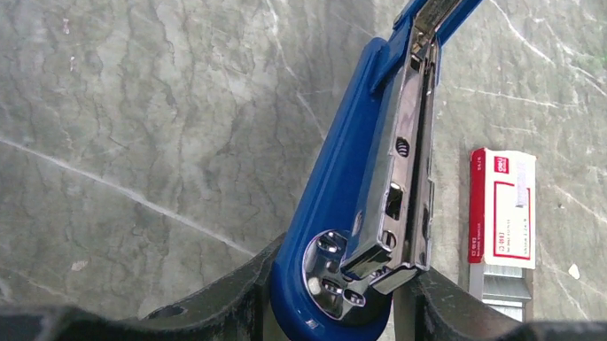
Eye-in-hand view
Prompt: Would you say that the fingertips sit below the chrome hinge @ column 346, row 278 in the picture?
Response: No.

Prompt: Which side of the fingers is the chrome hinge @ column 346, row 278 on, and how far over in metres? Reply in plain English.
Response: About 0.002 metres right, I think.

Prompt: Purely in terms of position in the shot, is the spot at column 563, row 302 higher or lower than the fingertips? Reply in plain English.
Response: The spot at column 563, row 302 is lower in the shot.

